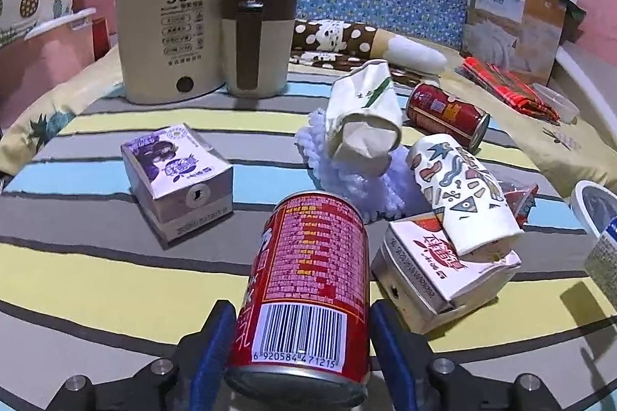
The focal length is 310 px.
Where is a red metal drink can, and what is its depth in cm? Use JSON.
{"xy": [300, 346], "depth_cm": 8.5}
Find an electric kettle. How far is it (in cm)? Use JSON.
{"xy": [153, 31], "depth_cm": 24.9}
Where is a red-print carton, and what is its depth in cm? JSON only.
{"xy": [434, 287], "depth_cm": 12.2}
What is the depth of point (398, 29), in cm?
120.2
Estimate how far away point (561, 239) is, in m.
0.208
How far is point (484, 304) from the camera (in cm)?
15.8
